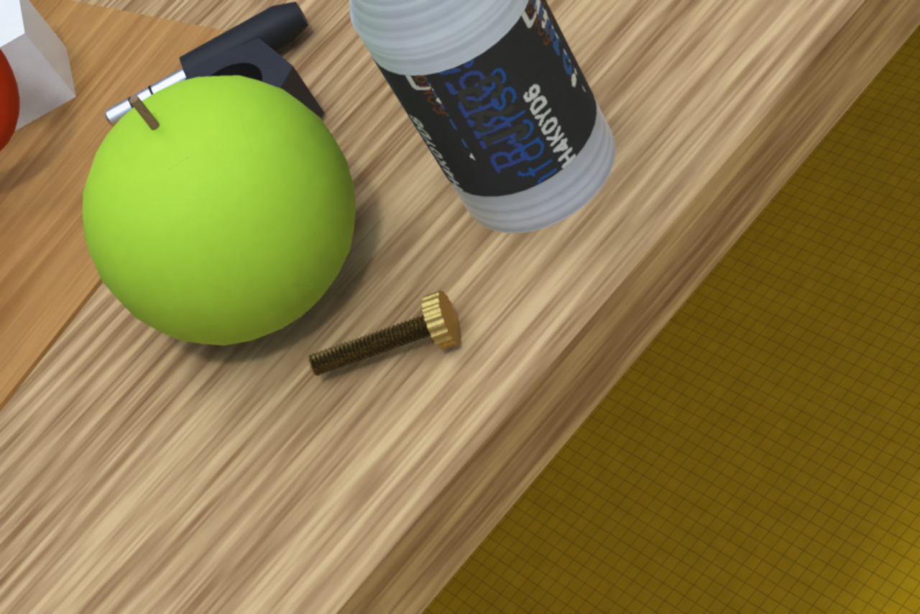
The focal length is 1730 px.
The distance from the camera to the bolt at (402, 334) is 43.6 centimetres.
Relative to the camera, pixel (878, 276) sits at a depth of 134.5 centimetres.
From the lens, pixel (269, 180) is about 42.6 centimetres away.
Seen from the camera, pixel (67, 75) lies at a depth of 58.1 centimetres.
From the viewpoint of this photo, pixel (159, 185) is 42.4 centimetres away.
